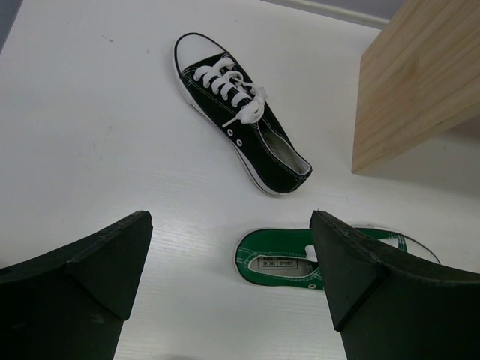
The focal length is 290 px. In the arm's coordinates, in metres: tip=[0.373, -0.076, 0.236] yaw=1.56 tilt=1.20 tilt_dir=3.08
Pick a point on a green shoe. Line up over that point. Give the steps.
Green shoe: at (272, 256)
Spot straight below the gripper: (211, 252)
Gap right in the picture ≈ 0.060 m
Gap up in the picture ≈ -0.009 m
Picture right, in the arm's axes = (cos(yaw), sin(yaw)) = (cos(1.56), sin(1.56)) = (0.011, 1.000)
Picture up, in the arm's axes = (-sin(yaw), cos(yaw)) = (-1.000, 0.011)
Move = gap right × picture right + gap up × picture up = 0.060 × (0.011, 1.000) + (-0.009) × (-1.000, 0.011) = (0.010, 0.060) m
New position = tip + move = (0.373, -0.076) + (0.010, 0.060) = (0.383, -0.016) m
Distance to move = √(0.010² + 0.060²) = 0.061 m
Lined up already (within 0.02 m)? 0.061 ≥ 0.02, so no
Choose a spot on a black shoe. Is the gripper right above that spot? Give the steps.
Black shoe: at (217, 88)
Spot straight below the gripper: (211, 252)
Gap right in the picture ≈ -0.001 m
Gap up in the picture ≈ 0.183 m
Picture right, in the arm's axes = (cos(yaw), sin(yaw)) = (cos(1.56), sin(1.56)) = (0.011, 1.000)
Picture up, in the arm's axes = (-sin(yaw), cos(yaw)) = (-1.000, 0.011)
Move = gap right × picture right + gap up × picture up = -0.001 × (0.011, 1.000) + 0.183 × (-1.000, 0.011) = (-0.183, 0.001) m
New position = tip + move = (0.373, -0.076) + (-0.183, 0.001) = (0.190, -0.075) m
Distance to move = √((-0.183)² + 0.001²) = 0.183 m
Lined up (within 0.02 m)? 0.183 ≥ 0.02, so no
